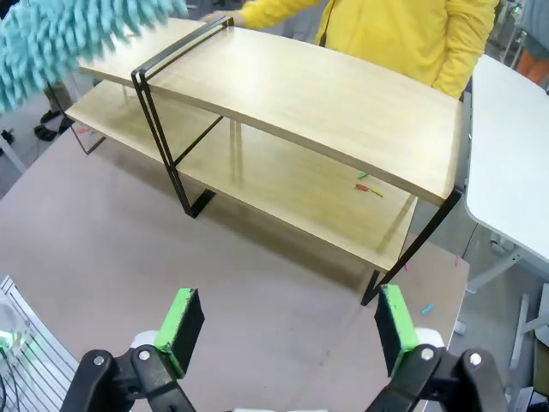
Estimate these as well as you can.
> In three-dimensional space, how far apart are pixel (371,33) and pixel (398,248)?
Around 477 mm
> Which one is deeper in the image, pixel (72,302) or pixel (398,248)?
Pixel (72,302)
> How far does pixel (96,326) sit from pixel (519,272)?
Around 2192 mm
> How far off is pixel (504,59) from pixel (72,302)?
Around 4012 mm
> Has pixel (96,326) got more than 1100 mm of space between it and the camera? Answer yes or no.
No
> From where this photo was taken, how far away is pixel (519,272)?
Around 1528 mm
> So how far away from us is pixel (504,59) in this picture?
Around 2443 mm
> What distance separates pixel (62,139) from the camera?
Around 796 mm
